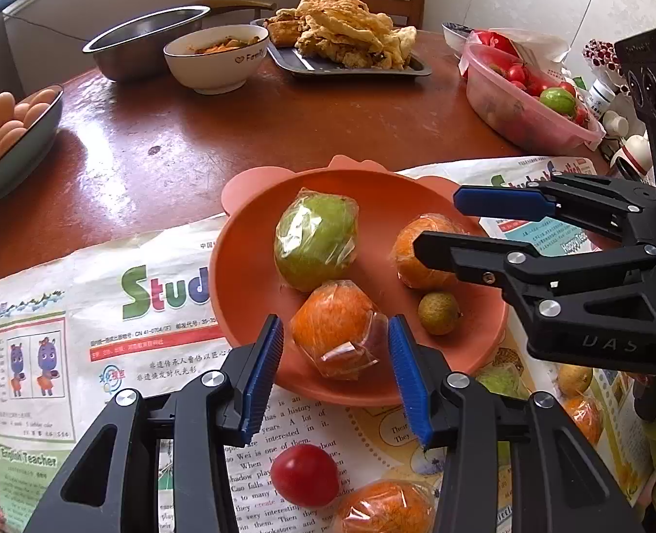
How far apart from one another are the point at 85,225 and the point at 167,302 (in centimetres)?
10.7

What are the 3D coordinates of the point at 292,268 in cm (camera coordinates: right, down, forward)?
(-1.6, 0.1, 13.2)

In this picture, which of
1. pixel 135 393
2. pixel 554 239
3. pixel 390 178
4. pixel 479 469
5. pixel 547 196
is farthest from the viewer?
pixel 554 239

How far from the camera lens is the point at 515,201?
0.135m

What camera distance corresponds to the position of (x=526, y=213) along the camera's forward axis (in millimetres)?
134

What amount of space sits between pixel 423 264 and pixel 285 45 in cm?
39.4

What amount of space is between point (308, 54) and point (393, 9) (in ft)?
2.763

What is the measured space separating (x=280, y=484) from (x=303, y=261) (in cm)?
9.6

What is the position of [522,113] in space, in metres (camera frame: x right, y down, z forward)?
(0.201, -0.156, 0.232)

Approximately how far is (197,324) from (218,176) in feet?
0.367

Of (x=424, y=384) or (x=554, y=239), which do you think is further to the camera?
(x=554, y=239)

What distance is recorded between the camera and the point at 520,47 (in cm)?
28.8

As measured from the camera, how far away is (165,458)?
10.6 cm

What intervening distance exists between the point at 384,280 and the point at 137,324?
0.456 feet

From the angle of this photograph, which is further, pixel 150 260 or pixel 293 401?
pixel 150 260

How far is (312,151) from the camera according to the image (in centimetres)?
22.4

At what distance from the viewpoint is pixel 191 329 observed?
14.0 centimetres

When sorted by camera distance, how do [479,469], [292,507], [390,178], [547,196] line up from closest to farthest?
[479,469], [292,507], [547,196], [390,178]

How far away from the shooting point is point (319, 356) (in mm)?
109

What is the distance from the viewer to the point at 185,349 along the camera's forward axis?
13.4cm

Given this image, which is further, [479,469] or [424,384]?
[424,384]

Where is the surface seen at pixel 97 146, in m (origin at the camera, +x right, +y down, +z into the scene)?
(-0.227, -0.113, 0.211)

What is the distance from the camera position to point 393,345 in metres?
0.108
